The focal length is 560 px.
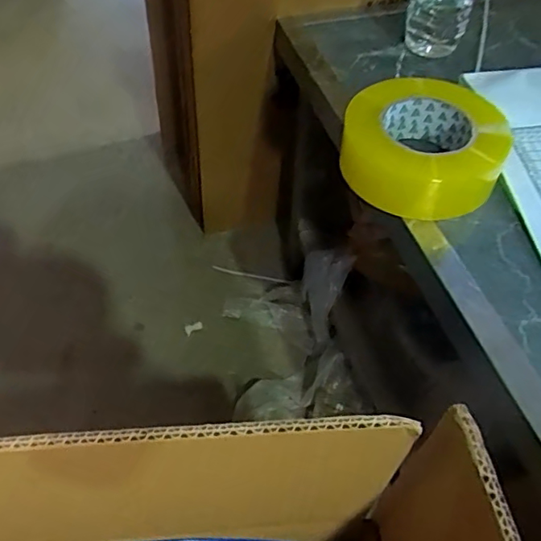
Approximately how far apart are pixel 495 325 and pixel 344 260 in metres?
0.388

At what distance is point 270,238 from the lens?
1.048 metres

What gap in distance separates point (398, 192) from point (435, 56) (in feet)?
0.827

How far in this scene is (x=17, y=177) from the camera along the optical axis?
3.967 ft

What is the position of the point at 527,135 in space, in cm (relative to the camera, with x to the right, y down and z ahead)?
(24.4, -12.8, 52.7)

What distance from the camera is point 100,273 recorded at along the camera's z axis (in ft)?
3.336

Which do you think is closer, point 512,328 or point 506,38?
point 512,328

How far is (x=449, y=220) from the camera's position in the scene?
1.554 ft

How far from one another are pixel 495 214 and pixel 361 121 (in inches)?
5.50

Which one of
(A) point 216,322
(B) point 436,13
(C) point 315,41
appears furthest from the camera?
(A) point 216,322

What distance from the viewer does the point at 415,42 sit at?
62.4 cm

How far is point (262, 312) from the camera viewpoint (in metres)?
0.928

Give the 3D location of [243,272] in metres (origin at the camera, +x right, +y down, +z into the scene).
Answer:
(-0.049, 0.004, 1.005)

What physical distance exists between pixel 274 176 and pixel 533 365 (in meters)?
0.633

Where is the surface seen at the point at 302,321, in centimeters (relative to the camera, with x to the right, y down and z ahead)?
(5.2, 8.4, 91.5)

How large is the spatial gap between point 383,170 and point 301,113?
0.360 m

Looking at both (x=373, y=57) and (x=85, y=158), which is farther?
(x=85, y=158)

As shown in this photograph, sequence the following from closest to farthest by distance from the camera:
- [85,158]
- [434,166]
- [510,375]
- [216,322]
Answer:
1. [510,375]
2. [434,166]
3. [216,322]
4. [85,158]

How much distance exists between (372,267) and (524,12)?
355 millimetres

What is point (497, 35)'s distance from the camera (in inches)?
25.42

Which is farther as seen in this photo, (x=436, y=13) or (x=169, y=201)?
(x=169, y=201)

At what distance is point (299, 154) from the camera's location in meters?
0.870

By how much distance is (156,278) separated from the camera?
100.2cm
